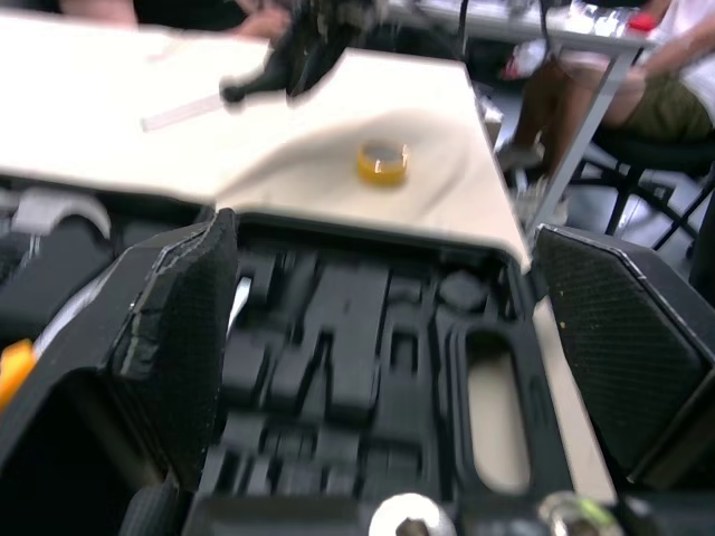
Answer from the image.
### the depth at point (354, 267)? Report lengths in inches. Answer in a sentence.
The camera is 11.1 inches from point (354, 267).

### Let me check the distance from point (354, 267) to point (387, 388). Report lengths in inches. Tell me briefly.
approx 3.5 inches

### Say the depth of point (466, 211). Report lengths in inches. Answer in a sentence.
Its depth is about 14.8 inches.

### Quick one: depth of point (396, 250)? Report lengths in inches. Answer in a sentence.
I'd estimate 11.3 inches.

